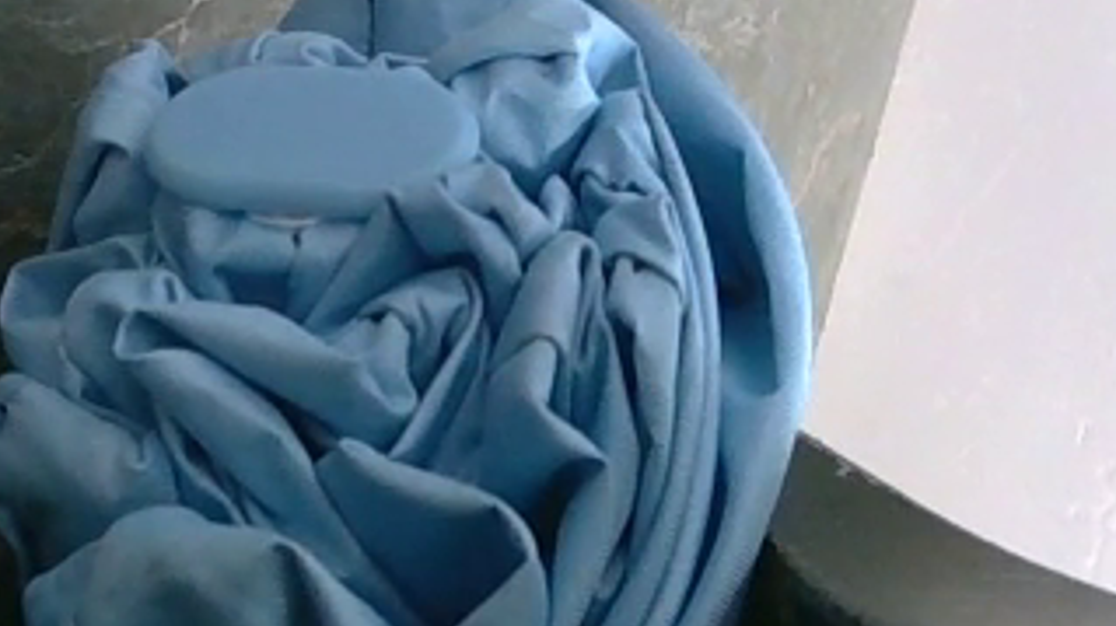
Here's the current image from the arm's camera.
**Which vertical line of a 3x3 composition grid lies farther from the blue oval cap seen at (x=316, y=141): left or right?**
right

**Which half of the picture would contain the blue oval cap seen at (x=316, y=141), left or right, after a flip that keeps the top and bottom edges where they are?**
right

